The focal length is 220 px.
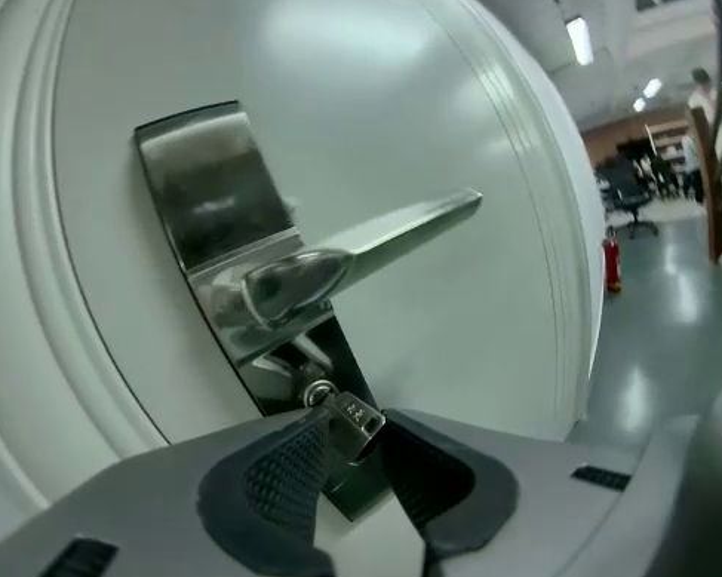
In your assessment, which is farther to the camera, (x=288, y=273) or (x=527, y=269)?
(x=527, y=269)

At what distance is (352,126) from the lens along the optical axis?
0.16m

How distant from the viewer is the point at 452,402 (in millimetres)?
205

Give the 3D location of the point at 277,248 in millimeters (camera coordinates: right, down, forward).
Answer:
(-45, -22, 117)

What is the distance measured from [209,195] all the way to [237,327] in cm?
7.1

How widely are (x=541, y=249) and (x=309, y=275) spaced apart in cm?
46.0

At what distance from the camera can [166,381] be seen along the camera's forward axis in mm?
89

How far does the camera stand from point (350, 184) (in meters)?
0.15

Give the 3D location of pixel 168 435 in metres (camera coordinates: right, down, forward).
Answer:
(-0.106, 0.080, 0.084)

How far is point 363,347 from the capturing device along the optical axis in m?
0.15

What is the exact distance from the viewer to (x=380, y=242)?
8.3 cm

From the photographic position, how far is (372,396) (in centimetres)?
14.6

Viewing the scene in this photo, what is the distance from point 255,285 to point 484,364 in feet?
0.85

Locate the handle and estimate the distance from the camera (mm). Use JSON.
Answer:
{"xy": [383, 241], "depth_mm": 85}

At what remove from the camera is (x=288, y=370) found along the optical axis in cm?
11.7

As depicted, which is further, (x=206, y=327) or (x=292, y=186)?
(x=292, y=186)

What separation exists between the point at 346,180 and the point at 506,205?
10.23 inches

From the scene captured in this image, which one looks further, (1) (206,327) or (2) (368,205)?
(2) (368,205)

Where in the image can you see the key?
(350, 417)

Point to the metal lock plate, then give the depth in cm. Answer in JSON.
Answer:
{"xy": [212, 202], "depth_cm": 10.0}
